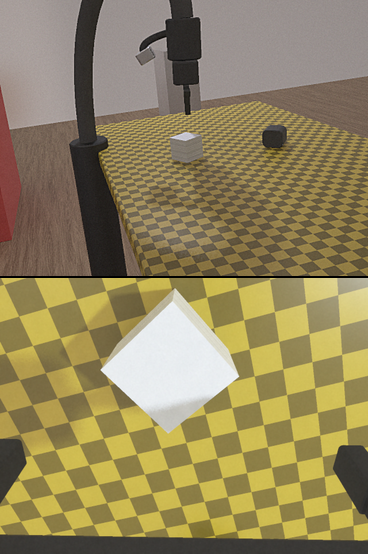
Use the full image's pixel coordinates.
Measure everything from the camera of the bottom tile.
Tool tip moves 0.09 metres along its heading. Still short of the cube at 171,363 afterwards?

no

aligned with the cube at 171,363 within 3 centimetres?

yes

